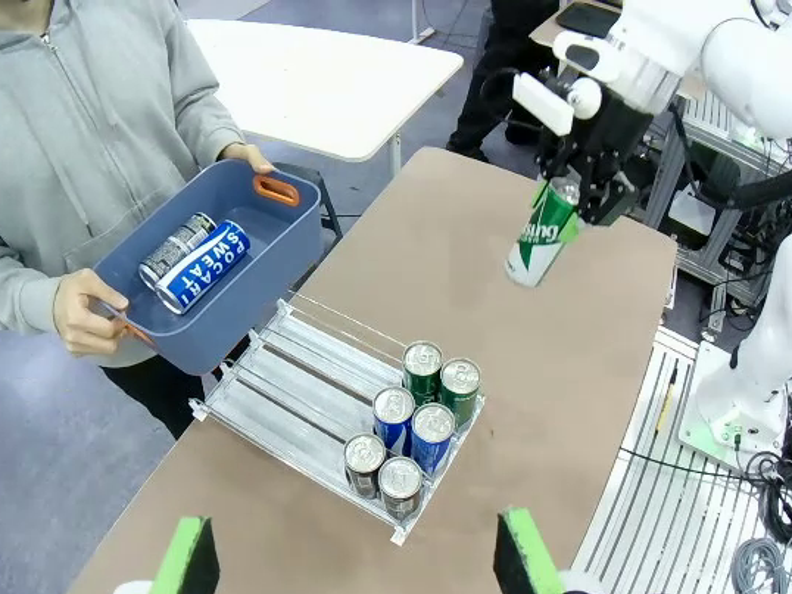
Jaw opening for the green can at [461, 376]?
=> Approx. 46 mm.
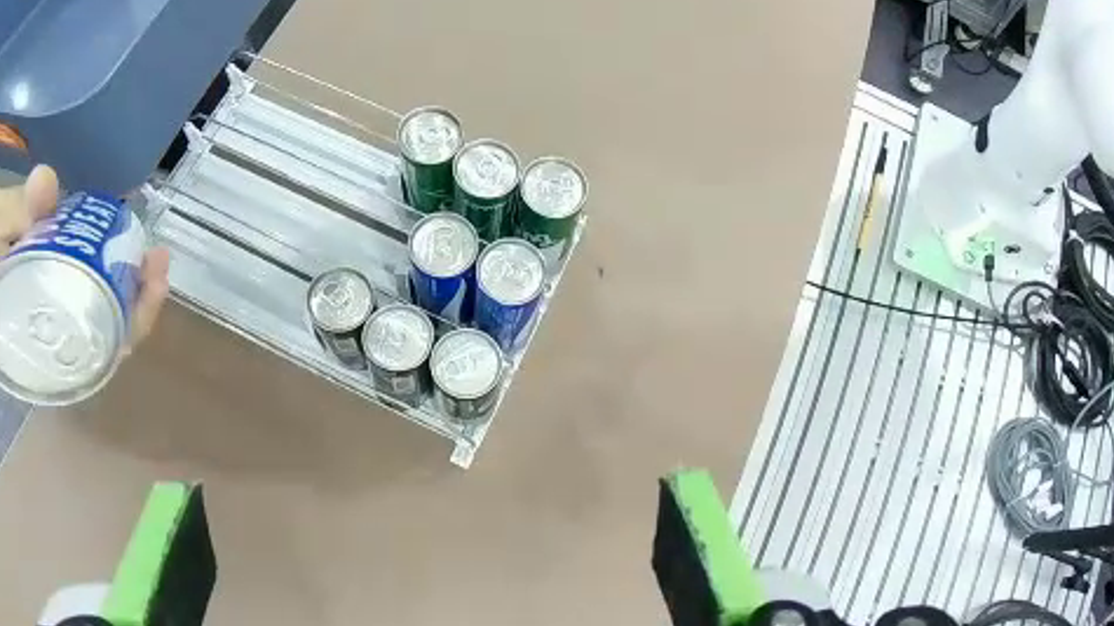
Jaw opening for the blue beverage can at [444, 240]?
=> Approx. 44 mm.
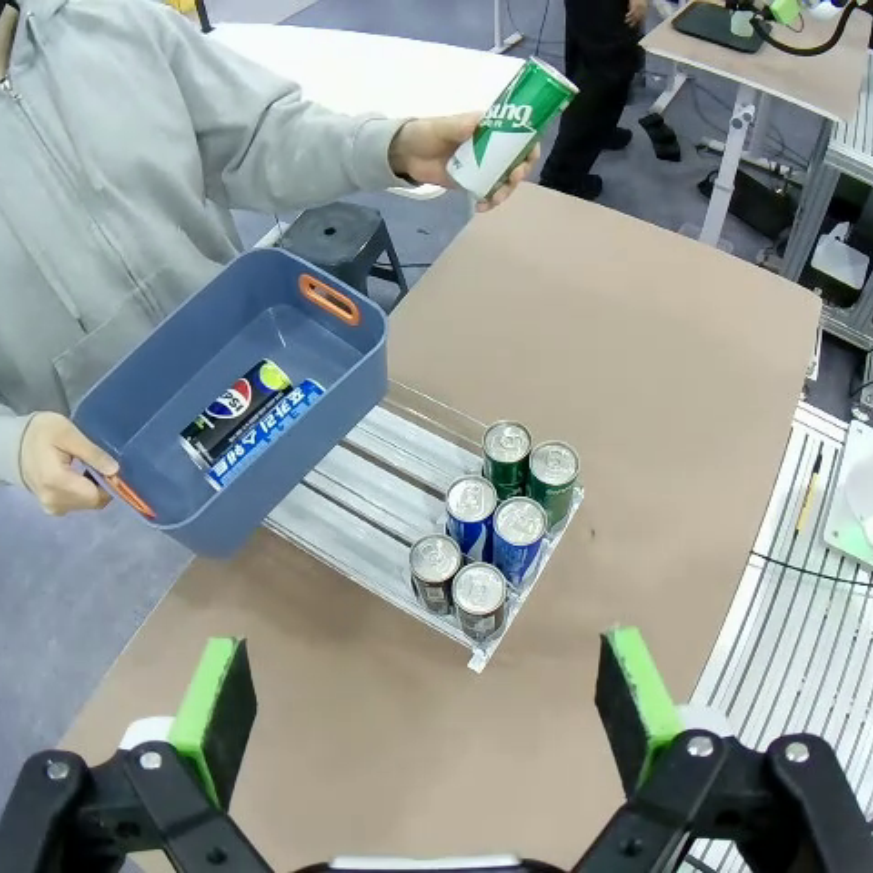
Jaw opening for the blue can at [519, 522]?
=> Approx. 46 mm.
